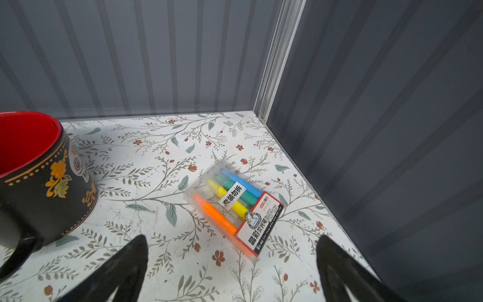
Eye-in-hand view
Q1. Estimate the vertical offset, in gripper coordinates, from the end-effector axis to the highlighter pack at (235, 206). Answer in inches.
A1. down by 4.2 in

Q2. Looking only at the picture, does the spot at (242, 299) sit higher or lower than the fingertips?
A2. lower

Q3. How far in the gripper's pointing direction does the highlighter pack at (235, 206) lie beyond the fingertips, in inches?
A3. 5.2 in

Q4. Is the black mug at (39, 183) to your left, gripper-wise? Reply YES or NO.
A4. YES

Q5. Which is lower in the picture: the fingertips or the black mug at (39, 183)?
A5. the fingertips

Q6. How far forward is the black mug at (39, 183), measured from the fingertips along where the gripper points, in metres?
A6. 0.073 m

